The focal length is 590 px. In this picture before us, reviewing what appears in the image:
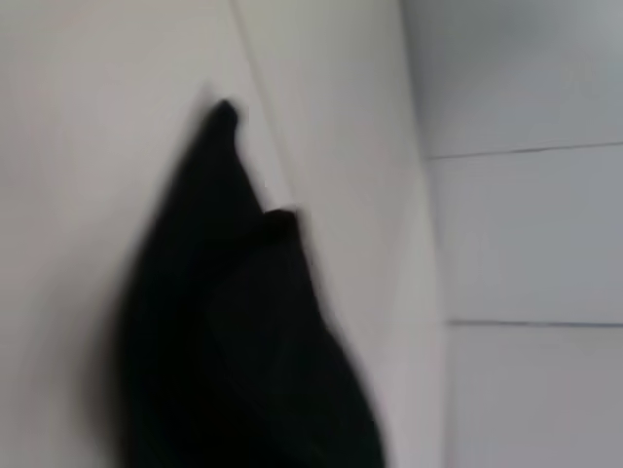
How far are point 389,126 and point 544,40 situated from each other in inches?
11.85

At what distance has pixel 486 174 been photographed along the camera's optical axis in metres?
0.999

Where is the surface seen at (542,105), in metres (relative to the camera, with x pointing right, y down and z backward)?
(0.359, -0.199, -0.903)

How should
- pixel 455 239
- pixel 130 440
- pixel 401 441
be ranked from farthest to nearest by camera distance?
pixel 455 239, pixel 401 441, pixel 130 440

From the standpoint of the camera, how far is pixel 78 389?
7.00 inches

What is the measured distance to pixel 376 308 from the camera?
0.582 meters

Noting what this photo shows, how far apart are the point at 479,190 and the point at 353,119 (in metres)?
0.547

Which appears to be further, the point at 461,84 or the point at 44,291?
the point at 461,84

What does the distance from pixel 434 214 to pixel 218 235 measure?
86.0 cm

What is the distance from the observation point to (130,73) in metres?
0.213

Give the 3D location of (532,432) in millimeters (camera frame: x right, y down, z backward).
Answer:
(388, 332, -1020)

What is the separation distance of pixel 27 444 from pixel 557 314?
113.5 centimetres

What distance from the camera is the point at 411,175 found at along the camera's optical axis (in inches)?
33.44

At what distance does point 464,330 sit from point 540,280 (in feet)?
0.615

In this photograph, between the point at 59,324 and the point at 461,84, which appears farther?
the point at 461,84

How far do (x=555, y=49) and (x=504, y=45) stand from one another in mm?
68

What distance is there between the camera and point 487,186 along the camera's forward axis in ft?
3.323

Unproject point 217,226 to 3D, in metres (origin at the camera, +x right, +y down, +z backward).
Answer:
(-0.038, -0.005, -0.258)

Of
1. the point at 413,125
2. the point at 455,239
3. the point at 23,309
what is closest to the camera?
the point at 23,309

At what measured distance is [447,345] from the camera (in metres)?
1.191

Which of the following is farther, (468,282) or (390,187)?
(468,282)

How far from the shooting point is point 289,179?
1.200 feet

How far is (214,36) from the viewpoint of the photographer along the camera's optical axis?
28.0cm
